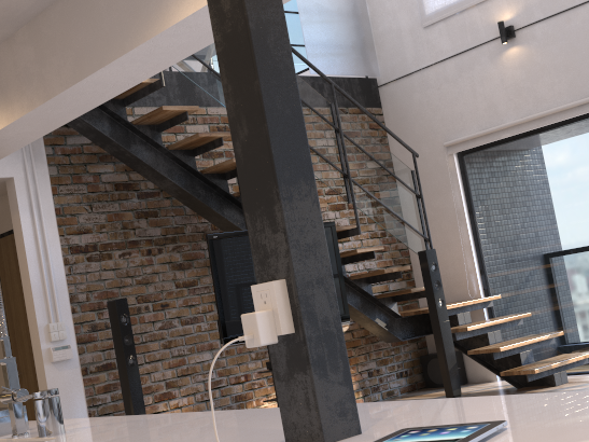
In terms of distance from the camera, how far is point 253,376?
7.55 metres

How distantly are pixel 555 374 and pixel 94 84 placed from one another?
14.6ft

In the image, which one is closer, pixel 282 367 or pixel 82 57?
pixel 282 367

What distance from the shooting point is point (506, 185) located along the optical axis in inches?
329

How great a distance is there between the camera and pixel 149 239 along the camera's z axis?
712 centimetres

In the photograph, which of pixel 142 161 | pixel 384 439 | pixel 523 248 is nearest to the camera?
pixel 384 439

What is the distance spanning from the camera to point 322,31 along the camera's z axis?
8.75m

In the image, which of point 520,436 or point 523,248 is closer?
point 520,436

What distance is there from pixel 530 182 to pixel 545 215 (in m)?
0.30

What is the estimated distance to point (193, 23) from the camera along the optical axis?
4114 millimetres

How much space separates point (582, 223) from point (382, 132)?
213 cm

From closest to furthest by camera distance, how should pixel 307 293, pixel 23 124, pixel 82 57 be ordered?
pixel 307 293 < pixel 82 57 < pixel 23 124

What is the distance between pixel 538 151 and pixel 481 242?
0.96m

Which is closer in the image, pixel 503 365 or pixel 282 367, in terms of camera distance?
pixel 282 367

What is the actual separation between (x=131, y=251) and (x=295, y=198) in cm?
542

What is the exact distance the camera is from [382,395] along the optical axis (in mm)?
8499

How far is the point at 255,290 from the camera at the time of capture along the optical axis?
1.70m

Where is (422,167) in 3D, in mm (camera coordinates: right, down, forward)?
(1170, -487, 8918)

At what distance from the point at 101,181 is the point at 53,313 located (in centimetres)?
106

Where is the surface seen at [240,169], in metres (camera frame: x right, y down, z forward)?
(-0.10, -0.09, 1.75)

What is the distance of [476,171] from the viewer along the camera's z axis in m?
8.58

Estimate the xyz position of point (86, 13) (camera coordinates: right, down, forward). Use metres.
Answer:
(-1.00, -1.00, 4.57)

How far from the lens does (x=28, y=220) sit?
6468mm
